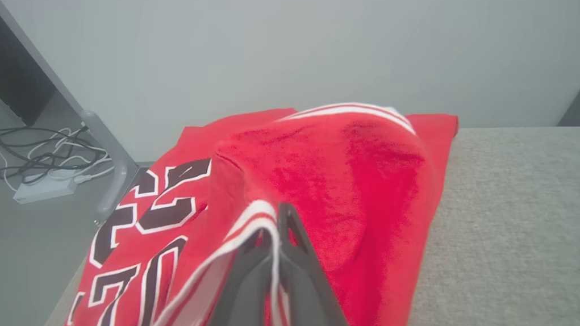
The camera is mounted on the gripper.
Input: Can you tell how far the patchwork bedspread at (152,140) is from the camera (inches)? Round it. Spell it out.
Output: No patchwork bedspread in view.
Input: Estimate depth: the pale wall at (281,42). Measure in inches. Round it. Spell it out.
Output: Seventeen inches.
